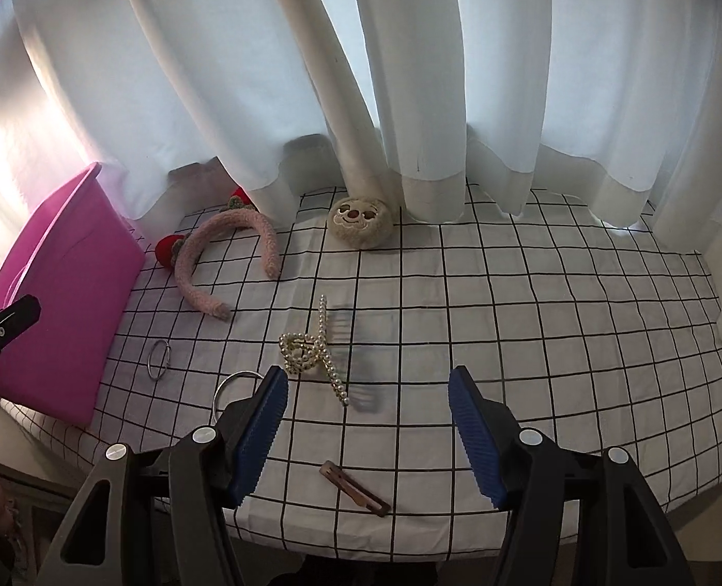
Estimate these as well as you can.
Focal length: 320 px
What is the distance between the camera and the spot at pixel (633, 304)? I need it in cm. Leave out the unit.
26.3
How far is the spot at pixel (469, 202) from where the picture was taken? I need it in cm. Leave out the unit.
38.4
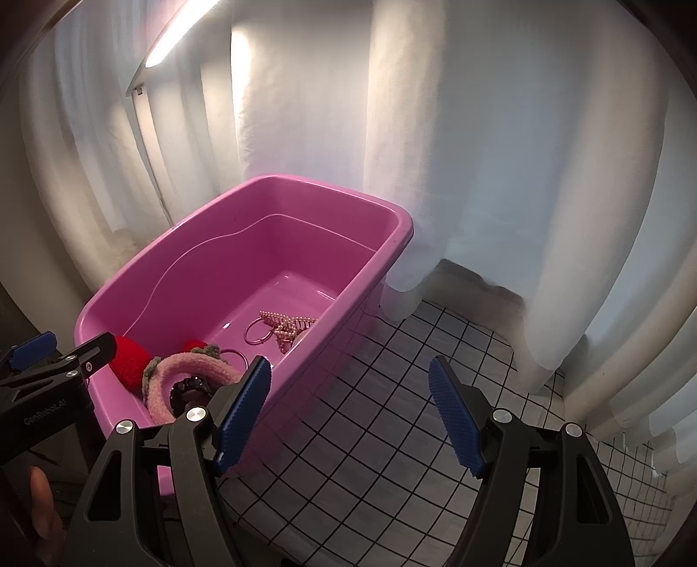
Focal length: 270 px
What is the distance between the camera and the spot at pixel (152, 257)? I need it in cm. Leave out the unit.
25.6
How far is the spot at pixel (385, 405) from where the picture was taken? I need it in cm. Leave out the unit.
32.8
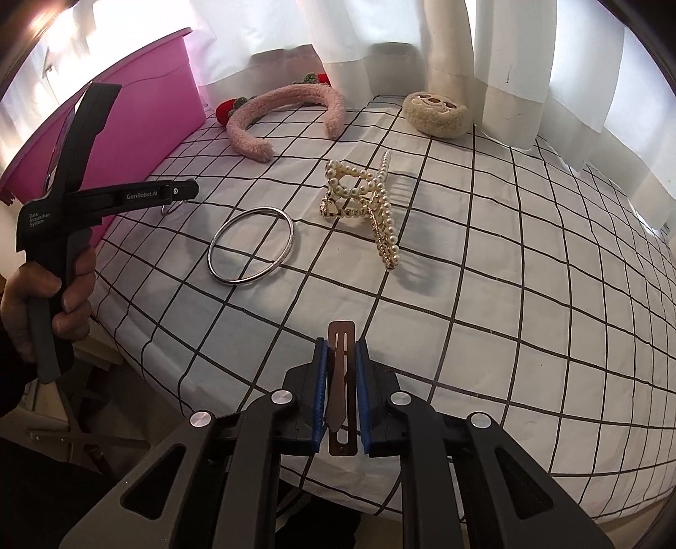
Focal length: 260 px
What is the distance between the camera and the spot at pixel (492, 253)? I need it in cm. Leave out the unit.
16.0
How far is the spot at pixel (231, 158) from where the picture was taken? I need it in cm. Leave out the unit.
25.2
